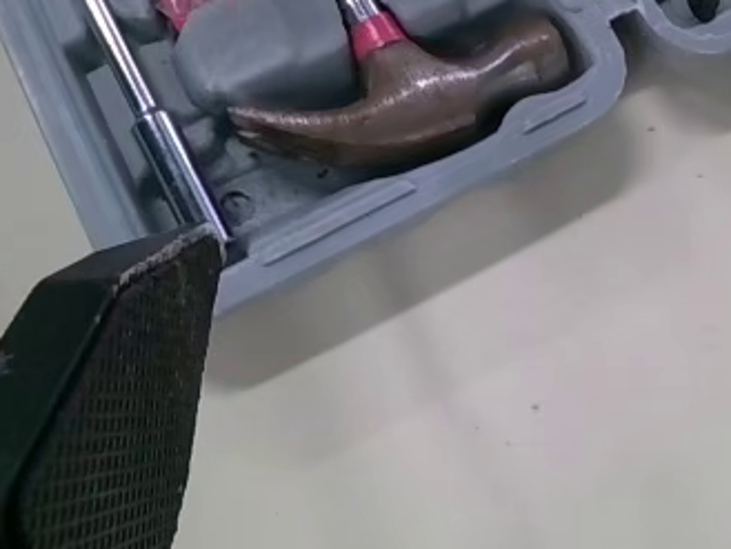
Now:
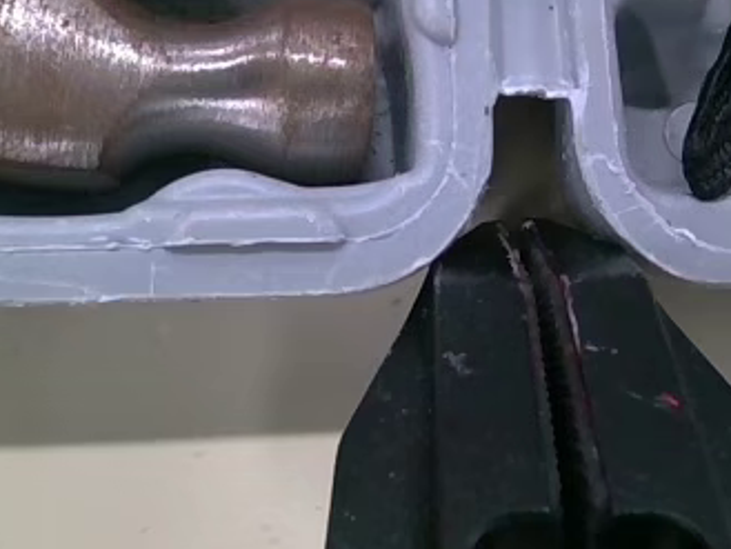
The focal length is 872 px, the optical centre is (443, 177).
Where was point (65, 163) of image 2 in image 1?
[465, 125]
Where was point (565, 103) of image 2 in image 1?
[635, 11]
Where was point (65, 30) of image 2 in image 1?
[437, 76]
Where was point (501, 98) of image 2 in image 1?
[611, 21]
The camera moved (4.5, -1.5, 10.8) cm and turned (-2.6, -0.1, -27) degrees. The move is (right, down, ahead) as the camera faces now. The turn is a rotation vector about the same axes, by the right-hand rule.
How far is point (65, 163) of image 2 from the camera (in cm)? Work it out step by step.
Match in image 1: (465, 125)
Lens distortion: small
Corrected for the turn = (465, 125) rotated by (2.6, 0.1, 27) degrees = (497, 103)
Parallax in x = 497 − 65 = 432 px
Pixels from centre = 497 − 443 = 54 px
Depth = (focal length × move right − pixels from centre × move ahead) ÷ parallax = (872 × 4.5 − 54 × 10.8) ÷ 432 = (3924 − 583.2) ÷ 432 = 3340.8 ÷ 432 = 7.7 cm
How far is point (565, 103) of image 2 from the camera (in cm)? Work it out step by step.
Match in image 1: (635, 11)
Lens distortion: small
Corrected for the turn = (635, 11) rotated by (2.6, 0.1, 27) degrees = (702, 78)
Parallax in x = 702 − 565 = 137 px
Pixels from centre = 702 − 443 = 259 px
Depth = (focal length × move right − pixels from centre × move ahead) ÷ parallax = (872 × 4.5 − 259 × 10.8) ÷ 137 = (3924 − 2797.2) ÷ 137 = 1126.8 ÷ 137 = 8.2 cm
